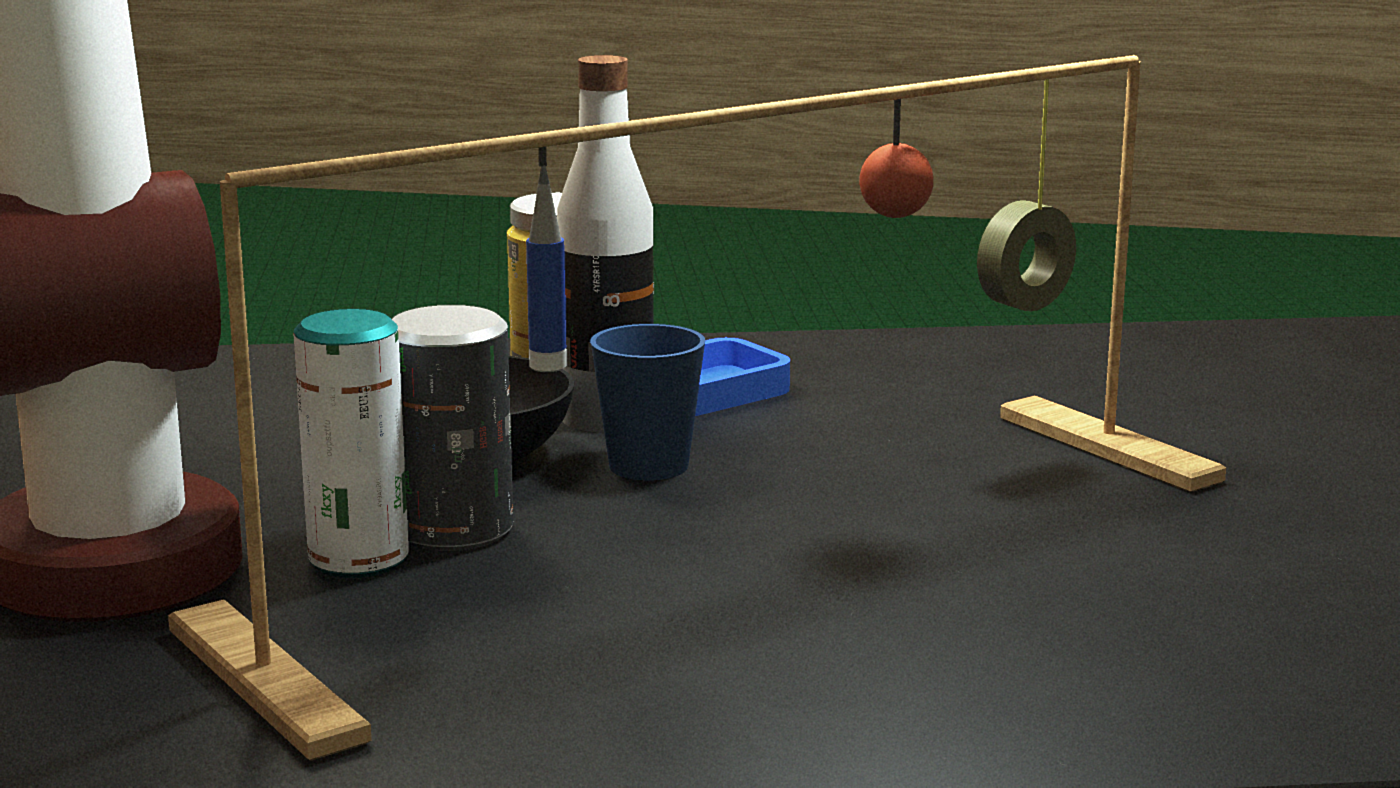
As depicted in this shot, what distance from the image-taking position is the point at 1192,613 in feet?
3.37

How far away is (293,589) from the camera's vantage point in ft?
3.46

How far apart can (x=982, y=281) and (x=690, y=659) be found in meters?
0.32

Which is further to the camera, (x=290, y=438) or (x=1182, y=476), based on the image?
(x=290, y=438)

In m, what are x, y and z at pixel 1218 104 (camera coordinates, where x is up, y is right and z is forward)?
(0.651, 1.166, 4.568)

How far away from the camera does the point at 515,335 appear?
1.35m

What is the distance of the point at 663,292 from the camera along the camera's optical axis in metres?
4.14

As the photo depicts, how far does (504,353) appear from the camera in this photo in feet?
3.57

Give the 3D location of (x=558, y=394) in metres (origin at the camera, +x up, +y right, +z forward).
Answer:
(0.000, -0.088, 1.257)

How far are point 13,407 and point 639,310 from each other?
0.42m

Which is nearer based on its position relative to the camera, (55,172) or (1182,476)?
(55,172)

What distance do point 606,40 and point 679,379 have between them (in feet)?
12.15

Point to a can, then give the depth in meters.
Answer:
(352, 442), 1.039 meters

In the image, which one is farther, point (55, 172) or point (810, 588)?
point (810, 588)

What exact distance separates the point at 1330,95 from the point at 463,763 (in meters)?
4.02

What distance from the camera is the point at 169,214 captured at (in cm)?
100.0

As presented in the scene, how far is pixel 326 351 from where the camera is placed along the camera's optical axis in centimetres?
102.4

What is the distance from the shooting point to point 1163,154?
15.176 feet
